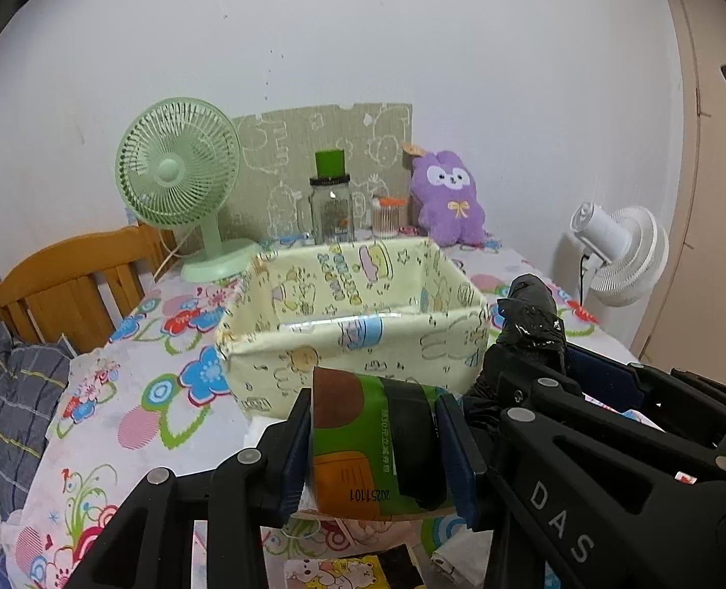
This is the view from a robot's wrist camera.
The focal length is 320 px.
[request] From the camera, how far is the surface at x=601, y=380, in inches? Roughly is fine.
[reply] 4 inches
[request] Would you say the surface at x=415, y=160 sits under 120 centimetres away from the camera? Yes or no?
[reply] yes
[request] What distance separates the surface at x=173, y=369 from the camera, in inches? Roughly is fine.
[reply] 12 inches
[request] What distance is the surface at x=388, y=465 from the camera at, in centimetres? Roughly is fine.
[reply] 9 centimetres
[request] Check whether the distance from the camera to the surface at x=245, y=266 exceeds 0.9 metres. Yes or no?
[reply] no
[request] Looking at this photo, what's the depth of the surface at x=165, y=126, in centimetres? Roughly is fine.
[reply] 34 centimetres
